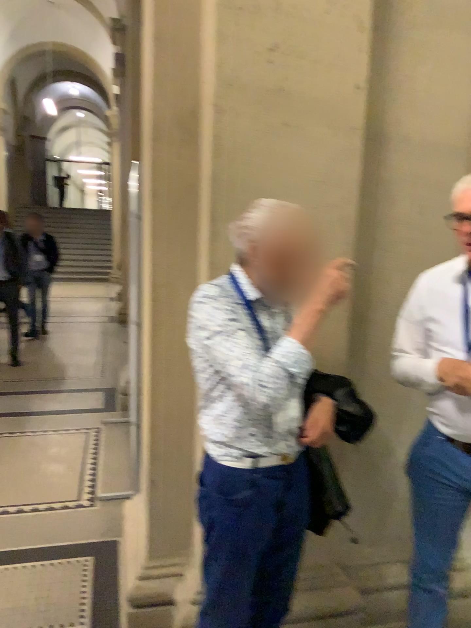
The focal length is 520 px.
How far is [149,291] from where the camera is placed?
202 cm

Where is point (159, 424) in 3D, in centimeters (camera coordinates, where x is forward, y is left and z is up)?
(204, 30, -44)

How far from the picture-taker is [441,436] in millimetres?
1584

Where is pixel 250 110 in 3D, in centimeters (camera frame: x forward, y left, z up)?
(170, -4, 66)

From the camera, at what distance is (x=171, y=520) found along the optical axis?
206 centimetres

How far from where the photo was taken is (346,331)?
1993 millimetres

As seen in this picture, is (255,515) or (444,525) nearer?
(255,515)

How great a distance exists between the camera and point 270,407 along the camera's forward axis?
1.31 meters

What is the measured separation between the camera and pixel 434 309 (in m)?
1.61

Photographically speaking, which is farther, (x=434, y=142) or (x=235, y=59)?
(x=434, y=142)

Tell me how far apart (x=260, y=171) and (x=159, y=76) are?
0.49 metres

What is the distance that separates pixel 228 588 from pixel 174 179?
132cm

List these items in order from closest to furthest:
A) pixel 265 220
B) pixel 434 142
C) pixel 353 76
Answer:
pixel 265 220
pixel 353 76
pixel 434 142

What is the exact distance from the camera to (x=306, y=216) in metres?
1.80

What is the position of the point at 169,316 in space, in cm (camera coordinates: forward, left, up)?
(195, 25, -2)

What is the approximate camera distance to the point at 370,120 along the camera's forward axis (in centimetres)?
192

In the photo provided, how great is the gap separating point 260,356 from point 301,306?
0.58ft

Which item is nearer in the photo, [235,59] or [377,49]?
[235,59]

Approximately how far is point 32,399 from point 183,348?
327cm

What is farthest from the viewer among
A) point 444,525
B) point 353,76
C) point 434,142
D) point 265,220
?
point 434,142

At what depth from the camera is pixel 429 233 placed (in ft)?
6.67

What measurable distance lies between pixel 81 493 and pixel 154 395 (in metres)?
1.42

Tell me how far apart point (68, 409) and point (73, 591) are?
7.76 ft
